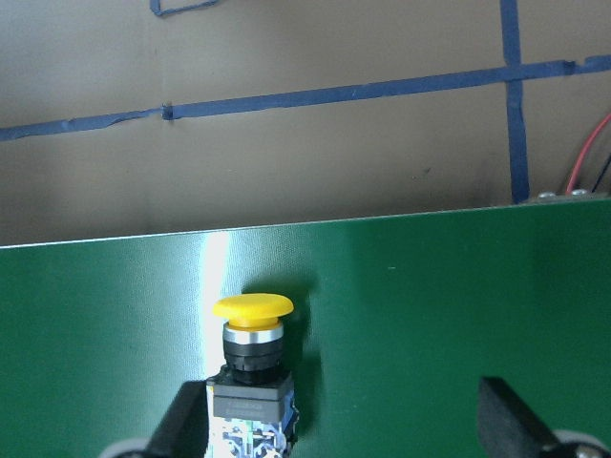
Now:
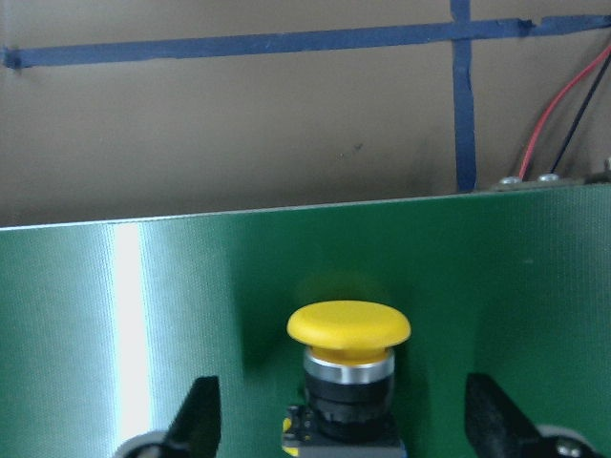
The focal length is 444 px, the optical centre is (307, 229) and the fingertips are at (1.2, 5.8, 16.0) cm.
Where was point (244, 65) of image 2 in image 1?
[336, 110]
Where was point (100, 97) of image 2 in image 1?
[229, 139]
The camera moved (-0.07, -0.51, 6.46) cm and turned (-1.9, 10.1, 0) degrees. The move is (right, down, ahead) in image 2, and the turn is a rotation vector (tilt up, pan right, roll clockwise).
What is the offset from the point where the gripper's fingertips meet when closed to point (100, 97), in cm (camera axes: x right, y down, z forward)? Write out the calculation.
Match in image 1: (229, 139)
Lens distortion: small
With the camera's turn undone = (229, 139) rotated by (1.9, -10.1, 0) degrees = (144, 119)
Disparity in x = 144 - 100 = 44 px
Pixels from centre = 144 - 307 = -163 px
Depth = (focal length * move right - pixels from centre * move ahead) / disparity = (444 * (-0.07) - (-163) * 6.46) / 44 = (-31.08 - (-1052.98)) / 44 = 1021.9 / 44 = 23.2 cm
Right of the camera = (x - centre x) * depth / focal length = (100 - 307) * 23.2 / 444 = -10.8 cm
Down from the camera = (y - centre y) * depth / focal length = (97 - 229) * 23.2 / 444 = -6.9 cm
From the fingertips = (right, down, depth) - fingertips = (-10.8, -6.9, 23.2) - (1.2, 5.8, 16.0) = (-12.0, -12.7, 7.2) cm
Is that point where the fingertips would close? no
